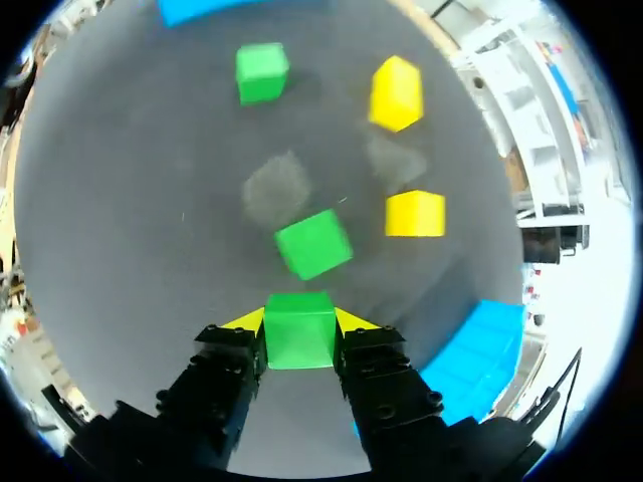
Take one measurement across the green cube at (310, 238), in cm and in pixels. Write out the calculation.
Actual size ≈ 3.0 cm
Opposite edges: (302, 221), (326, 270)
Size in pixels = √((326 - 302)² + (270 - 221)²) = 55 px
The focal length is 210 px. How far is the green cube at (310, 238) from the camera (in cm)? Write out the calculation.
Distance = focal length · actual size / size in pixels = 210 · 3.0 / 55 = 11.5 cm
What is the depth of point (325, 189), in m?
0.147
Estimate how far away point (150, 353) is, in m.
0.115
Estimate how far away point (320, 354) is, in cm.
8.8
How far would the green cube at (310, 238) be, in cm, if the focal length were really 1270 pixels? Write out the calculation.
Distance = focal length · actual size / size in pixels = 1270 · 3.0 / 55 = 69.3 cm
